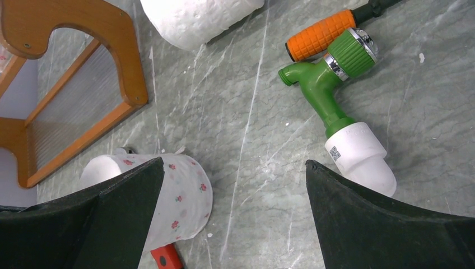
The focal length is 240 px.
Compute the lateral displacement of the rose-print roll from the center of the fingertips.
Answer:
2.4 inches left.
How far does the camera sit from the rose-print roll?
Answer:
About 10.5 inches.
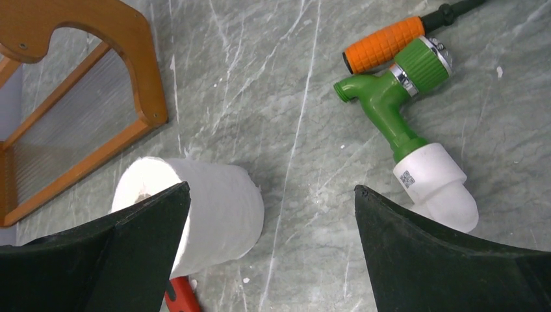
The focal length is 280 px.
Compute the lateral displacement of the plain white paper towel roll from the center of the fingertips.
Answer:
1.7 inches left.
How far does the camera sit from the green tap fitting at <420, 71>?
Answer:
About 7.9 inches.
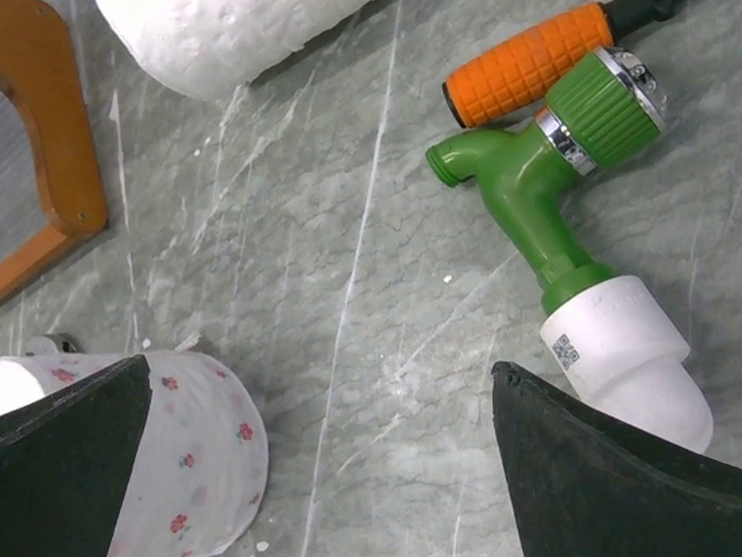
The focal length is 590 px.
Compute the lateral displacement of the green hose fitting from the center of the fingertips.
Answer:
3.7 inches right.
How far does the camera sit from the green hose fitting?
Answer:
About 7.8 inches.
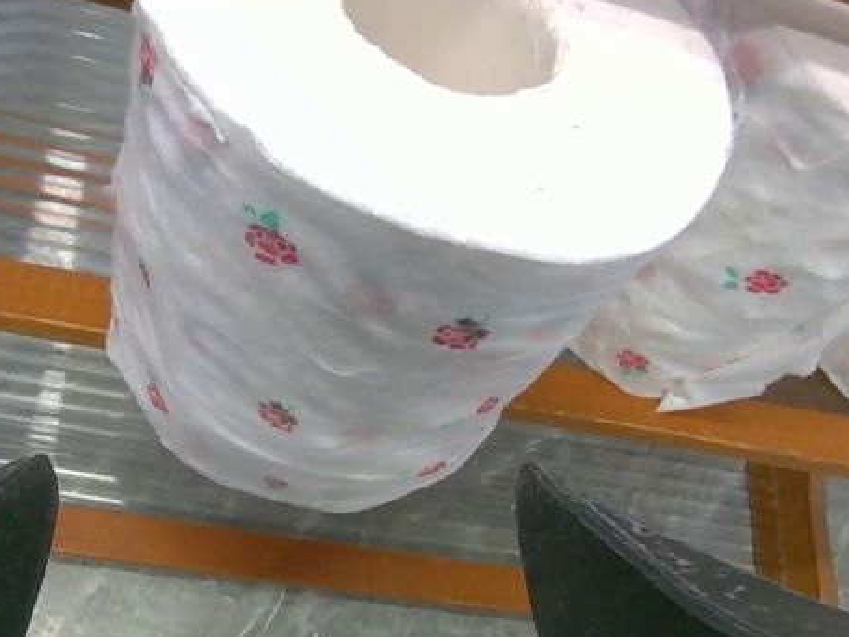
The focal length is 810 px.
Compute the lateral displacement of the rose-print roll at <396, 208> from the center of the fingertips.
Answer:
0.7 inches right.
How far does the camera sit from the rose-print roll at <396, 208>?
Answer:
About 4.6 inches.
